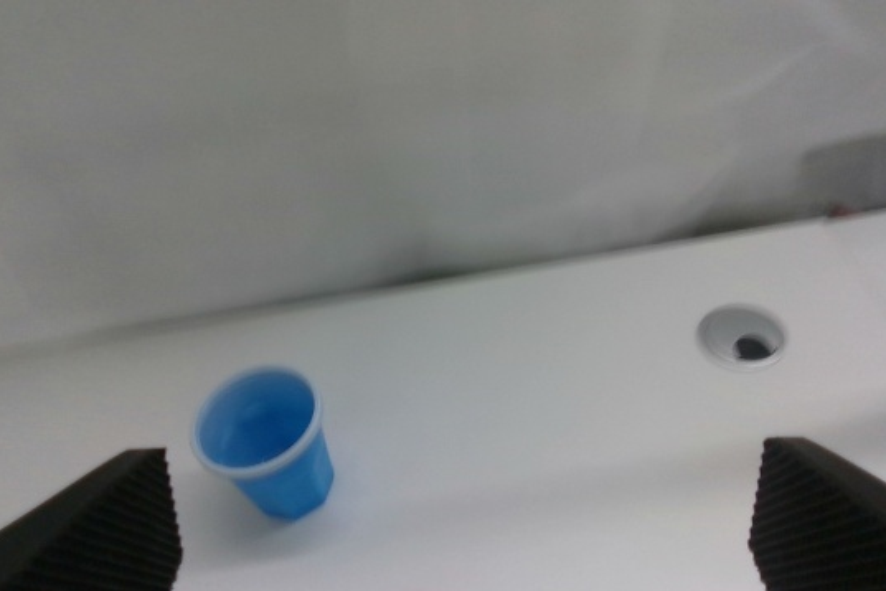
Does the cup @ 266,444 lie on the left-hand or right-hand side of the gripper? Looks like left.
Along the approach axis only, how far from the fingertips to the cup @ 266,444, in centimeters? Around 29.8 centimeters to go.
